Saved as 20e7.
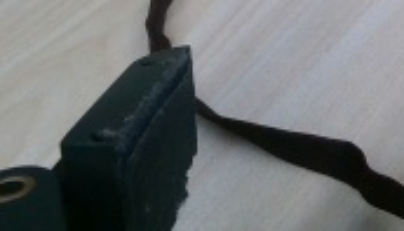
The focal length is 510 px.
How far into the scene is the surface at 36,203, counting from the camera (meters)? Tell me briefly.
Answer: Estimated at 0.069 m.
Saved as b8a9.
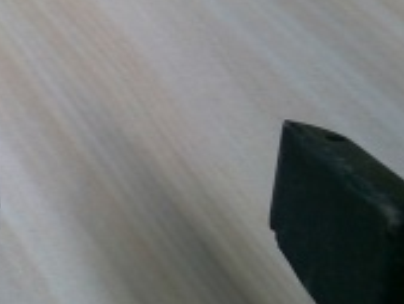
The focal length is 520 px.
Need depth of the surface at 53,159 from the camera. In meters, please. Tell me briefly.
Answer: Maybe 0.140 m.
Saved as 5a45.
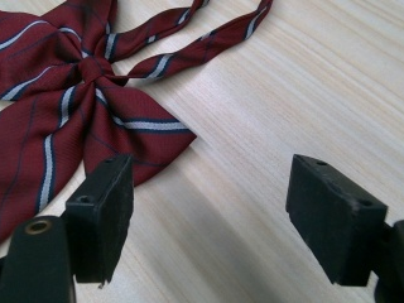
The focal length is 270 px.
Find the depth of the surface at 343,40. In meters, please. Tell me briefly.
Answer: Looks like 0.159 m.
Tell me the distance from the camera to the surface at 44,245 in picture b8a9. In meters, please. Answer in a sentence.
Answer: That's 0.135 m.
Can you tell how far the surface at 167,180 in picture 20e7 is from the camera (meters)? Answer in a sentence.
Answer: That's 0.088 m.
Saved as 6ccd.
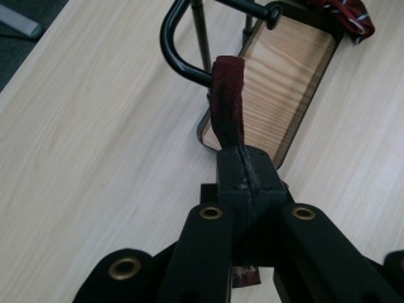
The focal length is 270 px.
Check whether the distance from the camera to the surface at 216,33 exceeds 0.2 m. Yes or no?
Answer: yes
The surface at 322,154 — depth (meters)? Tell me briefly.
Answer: Depth: 0.303 m.
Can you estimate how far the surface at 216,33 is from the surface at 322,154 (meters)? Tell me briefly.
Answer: About 0.207 m.
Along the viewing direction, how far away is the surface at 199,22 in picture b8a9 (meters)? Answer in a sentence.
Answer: The surface at 199,22 in picture b8a9 sits about 0.149 m away.
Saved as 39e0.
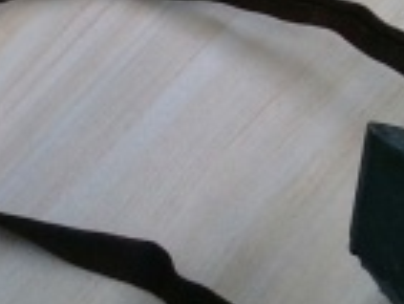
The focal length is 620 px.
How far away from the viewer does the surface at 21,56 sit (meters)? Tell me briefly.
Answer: Looks like 0.177 m.
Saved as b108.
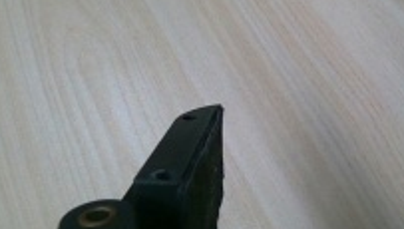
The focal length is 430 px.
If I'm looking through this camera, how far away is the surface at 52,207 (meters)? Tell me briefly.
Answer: About 0.182 m.
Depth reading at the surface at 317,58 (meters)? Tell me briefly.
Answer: 0.160 m.
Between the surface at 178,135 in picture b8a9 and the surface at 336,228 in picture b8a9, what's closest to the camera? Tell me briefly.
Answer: Looks like the surface at 336,228 in picture b8a9.
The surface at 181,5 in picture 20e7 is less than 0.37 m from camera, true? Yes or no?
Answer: yes
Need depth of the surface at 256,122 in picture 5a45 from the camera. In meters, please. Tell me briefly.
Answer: Around 0.143 m.
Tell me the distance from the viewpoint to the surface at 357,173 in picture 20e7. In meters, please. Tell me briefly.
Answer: Around 0.146 m.
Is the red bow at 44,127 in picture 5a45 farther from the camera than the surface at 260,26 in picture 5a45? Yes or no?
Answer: no
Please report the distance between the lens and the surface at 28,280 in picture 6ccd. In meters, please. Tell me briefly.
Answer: Depth: 0.320 m.
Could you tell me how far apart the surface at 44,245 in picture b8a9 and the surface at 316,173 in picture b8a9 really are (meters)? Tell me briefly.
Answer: About 0.077 m, straight-line.
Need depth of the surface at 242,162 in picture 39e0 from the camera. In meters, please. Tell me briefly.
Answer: About 0.168 m.
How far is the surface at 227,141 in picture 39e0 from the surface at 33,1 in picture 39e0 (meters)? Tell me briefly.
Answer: Around 0.075 m.
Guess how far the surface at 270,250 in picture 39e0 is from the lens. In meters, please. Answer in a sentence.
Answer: I'd say 0.158 m.
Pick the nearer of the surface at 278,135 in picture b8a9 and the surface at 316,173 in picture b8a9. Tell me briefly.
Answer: Looks like the surface at 316,173 in picture b8a9.
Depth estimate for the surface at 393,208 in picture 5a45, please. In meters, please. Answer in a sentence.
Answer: The surface at 393,208 in picture 5a45 sits about 0.129 m away.
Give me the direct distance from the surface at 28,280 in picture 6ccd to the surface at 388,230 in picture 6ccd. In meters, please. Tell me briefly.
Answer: Close to 0.402 m.
